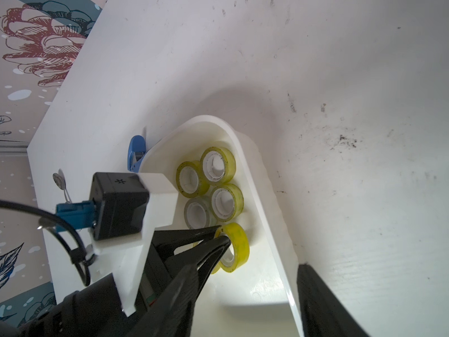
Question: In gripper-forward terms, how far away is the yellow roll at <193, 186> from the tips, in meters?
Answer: 0.167m.

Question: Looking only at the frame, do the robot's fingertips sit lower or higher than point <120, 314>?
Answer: Higher.

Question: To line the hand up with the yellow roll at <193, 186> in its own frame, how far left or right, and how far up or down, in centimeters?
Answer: 7.5cm left; 5.7cm down.

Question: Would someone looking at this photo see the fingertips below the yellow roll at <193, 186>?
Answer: Yes.

